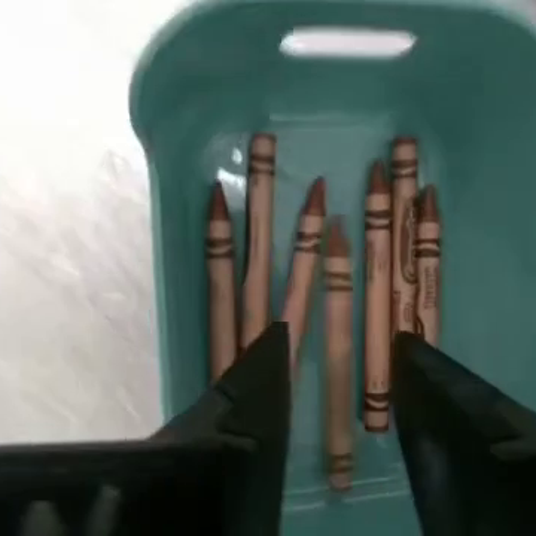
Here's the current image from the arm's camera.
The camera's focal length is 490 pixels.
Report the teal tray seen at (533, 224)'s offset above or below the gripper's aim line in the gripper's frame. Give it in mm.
up: 23 mm
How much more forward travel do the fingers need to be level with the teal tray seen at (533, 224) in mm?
roughly 25 mm
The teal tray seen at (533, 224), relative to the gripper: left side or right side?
right
